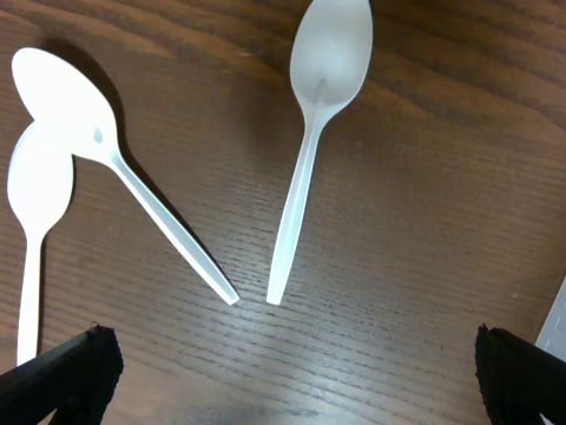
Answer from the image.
- Camera-to-point at (x=329, y=308) range? Give it in cm. Use a full sentence.
- In this image, the depth of the point at (x=329, y=308) is roughly 21.8 cm.
- I need to know which of the point at (x=350, y=46) and the point at (x=381, y=385) is farther from the camera. Use a full sentence.
- Between the point at (x=350, y=46) and the point at (x=381, y=385), the more distant from the lens is the point at (x=381, y=385).
- For this image, determine the depth of the point at (x=401, y=170). Give it in cm. Use a full sentence.
- The depth of the point at (x=401, y=170) is 20.1 cm.
- how far apart the point at (x=350, y=46) and the point at (x=50, y=97)
Give it in cm. Use a full sentence.
- Going straight from the point at (x=350, y=46) to the point at (x=50, y=97) covers 15.4 cm.
- Compute the depth of the point at (x=459, y=334) in camera coordinates. Give it in cm. Use a full sentence.
- Seen from the camera, the point at (x=459, y=334) lies at a depth of 21.4 cm.
- Less than 30 cm between the lens and the point at (x=50, y=97)? (yes/no)
- Yes.
- How much distance separates the camera from the point at (x=502, y=150)? Give it in cm. Use a full sentence.
- The depth at the point at (x=502, y=150) is 19.4 cm.
